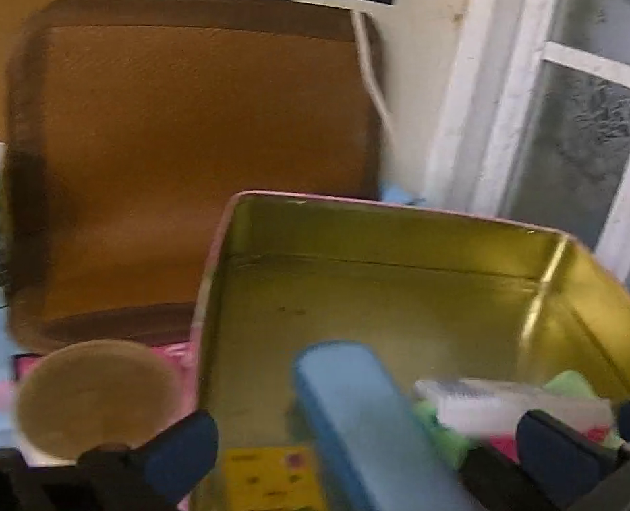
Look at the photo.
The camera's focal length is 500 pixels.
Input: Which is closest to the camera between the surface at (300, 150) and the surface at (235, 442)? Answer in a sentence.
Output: Of the surface at (300, 150) and the surface at (235, 442), the lower depth value goes to the surface at (235, 442).
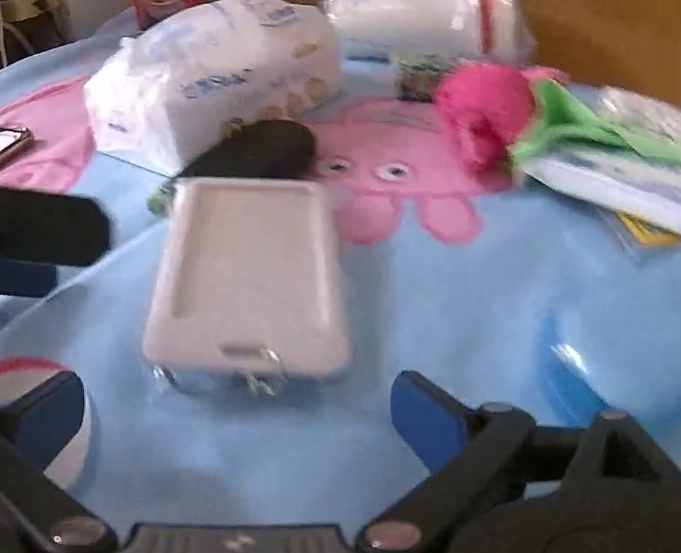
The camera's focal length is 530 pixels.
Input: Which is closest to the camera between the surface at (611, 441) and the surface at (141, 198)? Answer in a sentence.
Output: Of the surface at (611, 441) and the surface at (141, 198), the lower depth value goes to the surface at (611, 441).
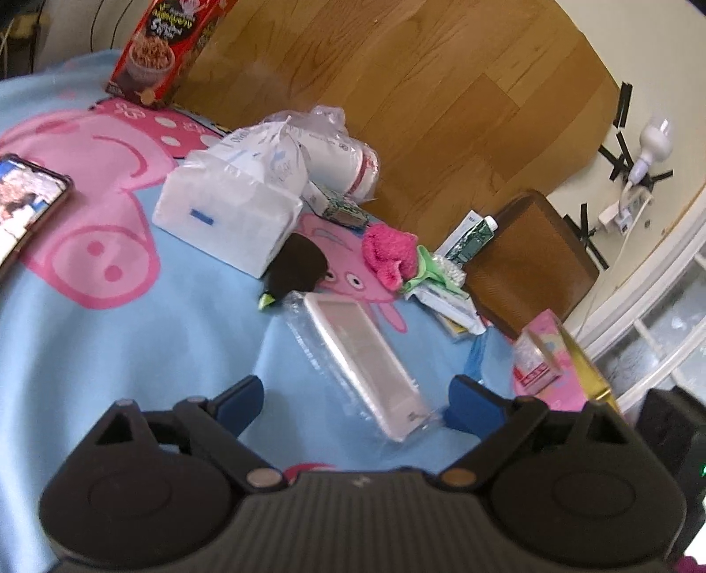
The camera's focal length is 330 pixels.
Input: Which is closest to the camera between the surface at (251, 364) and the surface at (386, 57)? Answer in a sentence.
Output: Of the surface at (251, 364) and the surface at (386, 57), the lower depth value goes to the surface at (251, 364).
